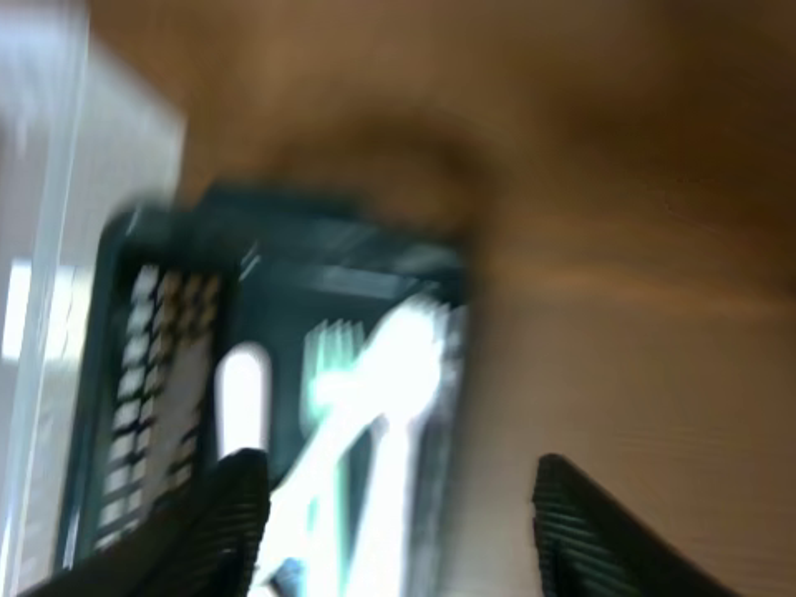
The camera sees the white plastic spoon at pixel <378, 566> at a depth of 9.2 inches.
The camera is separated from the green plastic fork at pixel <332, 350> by 9.8 inches.
